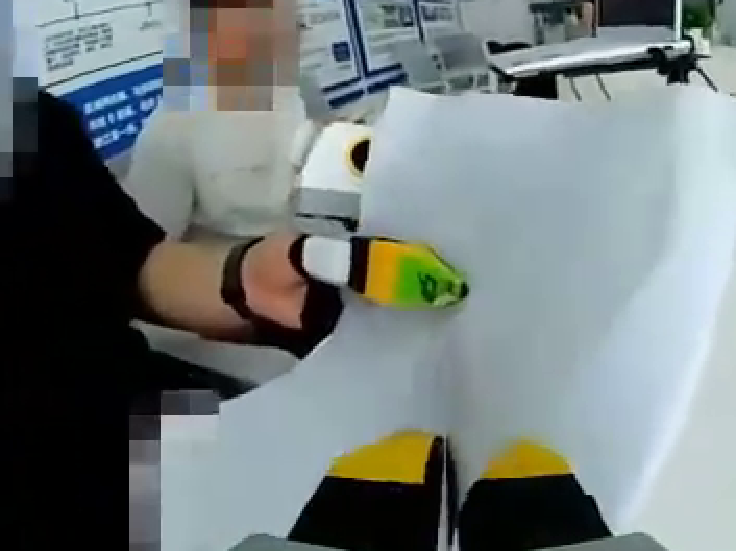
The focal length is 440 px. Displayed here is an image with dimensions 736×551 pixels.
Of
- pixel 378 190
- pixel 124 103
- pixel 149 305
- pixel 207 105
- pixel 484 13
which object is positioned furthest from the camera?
pixel 484 13

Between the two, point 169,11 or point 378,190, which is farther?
point 169,11

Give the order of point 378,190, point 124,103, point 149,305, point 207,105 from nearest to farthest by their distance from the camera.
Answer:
1. point 378,190
2. point 149,305
3. point 207,105
4. point 124,103

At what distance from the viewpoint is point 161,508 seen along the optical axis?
8.17 inches

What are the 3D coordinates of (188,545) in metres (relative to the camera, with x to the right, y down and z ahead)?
(-0.098, 0.139, 0.182)

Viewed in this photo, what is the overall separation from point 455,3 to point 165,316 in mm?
4352

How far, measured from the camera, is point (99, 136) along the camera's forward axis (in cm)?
114.4

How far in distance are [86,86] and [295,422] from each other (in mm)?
1345

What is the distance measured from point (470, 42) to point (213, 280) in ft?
10.82

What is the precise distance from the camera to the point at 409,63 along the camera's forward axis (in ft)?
9.51

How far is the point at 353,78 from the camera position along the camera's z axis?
2.36 meters

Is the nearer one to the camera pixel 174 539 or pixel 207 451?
pixel 174 539

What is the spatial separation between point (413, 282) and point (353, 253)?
4.3 cm

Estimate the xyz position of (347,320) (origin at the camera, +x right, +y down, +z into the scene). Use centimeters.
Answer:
(-1.3, 2.7, 26.5)

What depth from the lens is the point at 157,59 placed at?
1286mm

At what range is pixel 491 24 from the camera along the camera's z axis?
385.8cm

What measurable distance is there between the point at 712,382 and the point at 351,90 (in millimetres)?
2460

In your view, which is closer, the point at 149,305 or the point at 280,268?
the point at 280,268

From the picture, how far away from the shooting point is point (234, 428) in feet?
0.83

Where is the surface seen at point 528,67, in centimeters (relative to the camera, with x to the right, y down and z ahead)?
(18.9, -25.3, 46.6)

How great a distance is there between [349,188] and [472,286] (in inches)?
5.25

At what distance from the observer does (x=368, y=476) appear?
0.291ft

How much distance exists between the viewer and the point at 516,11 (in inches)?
148.12
